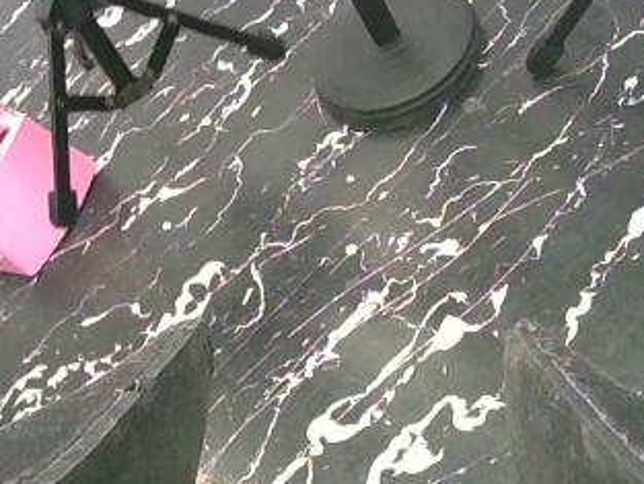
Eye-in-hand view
[request] What's the camera depth reading for the spot at (618, 244)? Measure in cm. Just the number.
[reply] 37.4
[request] What's the camera depth reading for the spot at (394, 139)? Measure in cm. Just the number.
[reply] 47.1
[request] What's the camera depth reading for the spot at (291, 204)? Measure in cm. Just the number.
[reply] 47.8
[request] What's the camera depth reading for the spot at (435, 132)? Measure in cm. Just the number.
[reply] 45.8
[request] What's the camera depth reading for the spot at (116, 89)? Measure in cm. Just the number.
[reply] 47.9
[request] What's the camera depth reading for the spot at (260, 165)? Measure in cm. Just the number.
[reply] 50.8
[request] Is the spot at (188, 377) more than 5.4 cm from where the picture was taken? True or false?
[reply] true
[request] dist the spot at (260, 165) to the spot at (291, 204)? Measure in cm. Just the number.
[reply] 4.4
